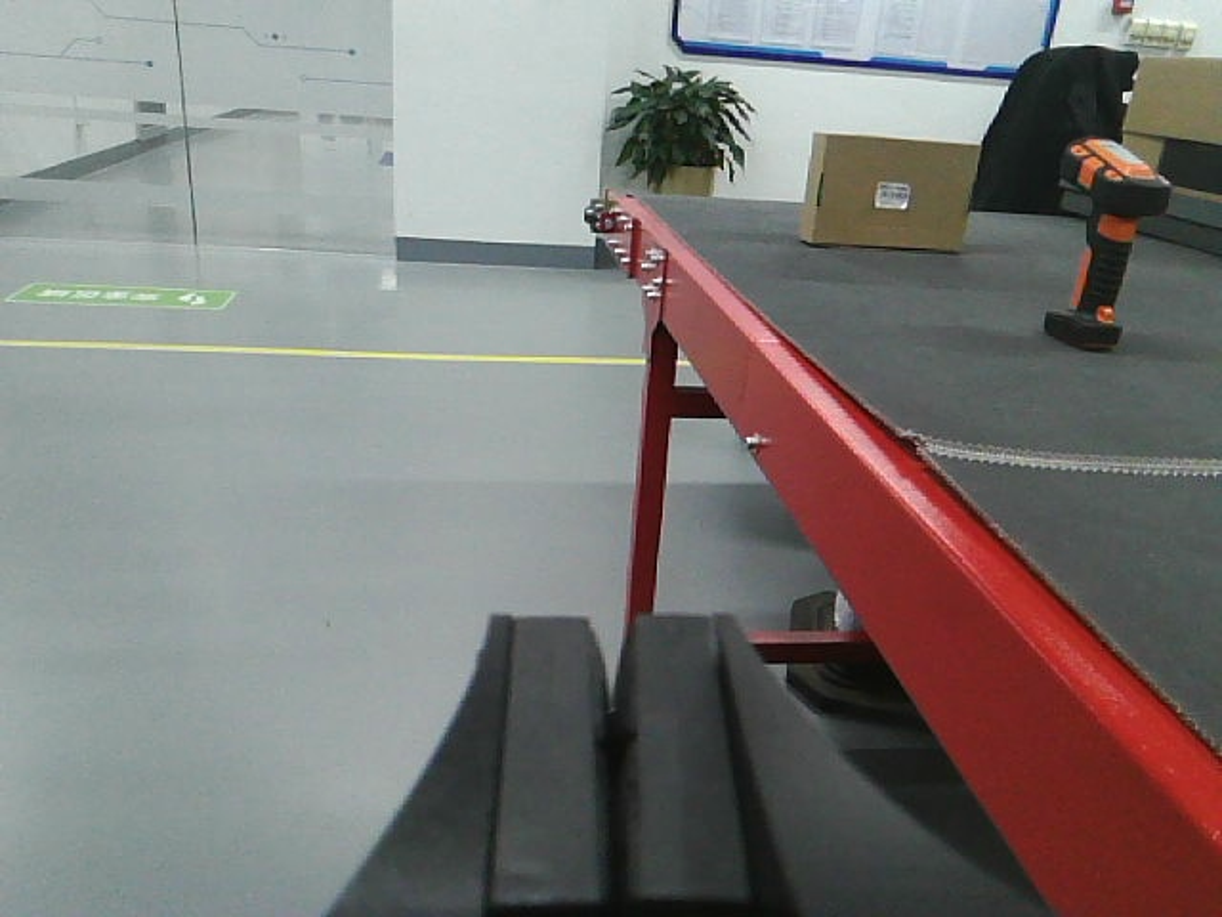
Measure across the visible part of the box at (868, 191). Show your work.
True size ≈ 22.6 cm
Edges: (808, 187), (969, 200)
Apparent size = √((969 - 808)² + (200 - 187)²) = 162 px
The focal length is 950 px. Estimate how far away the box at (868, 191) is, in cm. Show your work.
Distance from the camera = focal length × true size / apparent size = 950 × 22.6 / 162 = 132.5 cm
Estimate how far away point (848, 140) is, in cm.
132.4
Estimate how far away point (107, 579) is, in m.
1.808
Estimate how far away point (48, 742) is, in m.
1.406
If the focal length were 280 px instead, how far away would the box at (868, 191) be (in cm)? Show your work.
Distance from the camera = focal length × true size / apparent size = 280 × 22.6 / 162 = 39.1 cm
